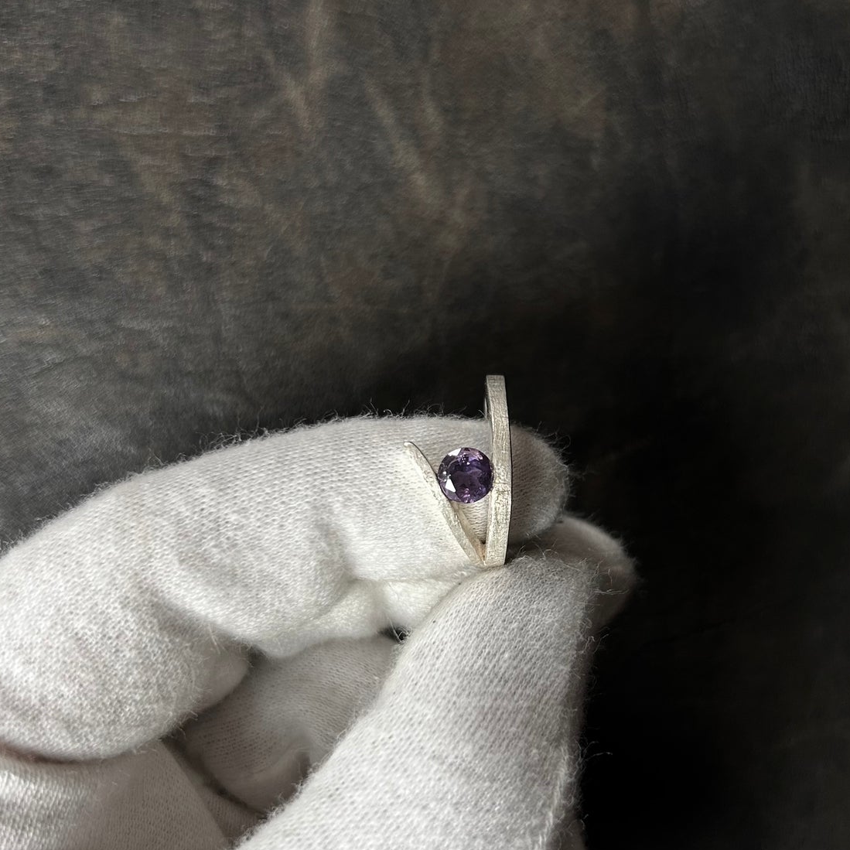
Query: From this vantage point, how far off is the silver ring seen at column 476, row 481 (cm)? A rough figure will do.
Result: The depth is 14 centimeters.
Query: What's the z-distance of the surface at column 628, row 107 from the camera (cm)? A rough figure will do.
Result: Estimated at 18 centimeters.
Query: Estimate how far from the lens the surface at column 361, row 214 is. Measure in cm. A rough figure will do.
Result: I'd estimate 18 centimeters.
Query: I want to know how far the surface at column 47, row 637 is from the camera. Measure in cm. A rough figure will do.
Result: Somewhere near 14 centimeters.
